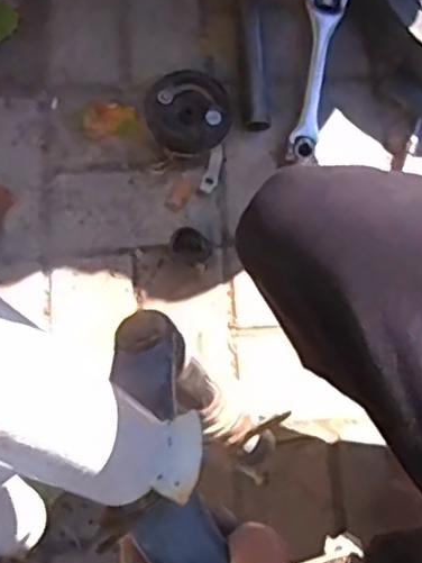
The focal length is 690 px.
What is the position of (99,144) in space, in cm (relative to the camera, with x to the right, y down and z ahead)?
(-13.2, -16.2, 80.4)

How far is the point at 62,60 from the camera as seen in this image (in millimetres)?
809

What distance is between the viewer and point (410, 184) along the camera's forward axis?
52.1 centimetres

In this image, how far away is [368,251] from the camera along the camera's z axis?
0.49 m

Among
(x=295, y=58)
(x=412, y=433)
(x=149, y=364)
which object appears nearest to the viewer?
(x=149, y=364)

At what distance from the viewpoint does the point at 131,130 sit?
2.633 ft

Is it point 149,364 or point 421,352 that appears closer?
point 149,364

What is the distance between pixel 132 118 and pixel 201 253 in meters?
0.18

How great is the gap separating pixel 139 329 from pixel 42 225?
1.584 ft

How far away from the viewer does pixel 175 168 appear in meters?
0.79

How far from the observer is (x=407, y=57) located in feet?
2.54

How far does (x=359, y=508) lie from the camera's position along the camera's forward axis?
2.413 ft

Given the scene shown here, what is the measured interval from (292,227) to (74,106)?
1.326ft

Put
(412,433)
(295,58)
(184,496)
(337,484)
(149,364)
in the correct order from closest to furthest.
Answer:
(184,496) → (149,364) → (412,433) → (337,484) → (295,58)

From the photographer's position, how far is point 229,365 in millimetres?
761

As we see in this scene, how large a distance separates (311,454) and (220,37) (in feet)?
1.62

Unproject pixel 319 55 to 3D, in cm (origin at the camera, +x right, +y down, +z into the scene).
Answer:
(13.2, -27.4, 81.9)

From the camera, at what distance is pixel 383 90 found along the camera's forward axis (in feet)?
2.64

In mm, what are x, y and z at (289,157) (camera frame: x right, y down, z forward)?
(90, -142, 788)

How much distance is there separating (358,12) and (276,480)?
0.54m

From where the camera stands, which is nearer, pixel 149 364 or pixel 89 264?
pixel 149 364

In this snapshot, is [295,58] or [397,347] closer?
[397,347]

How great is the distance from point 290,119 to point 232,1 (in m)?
0.17
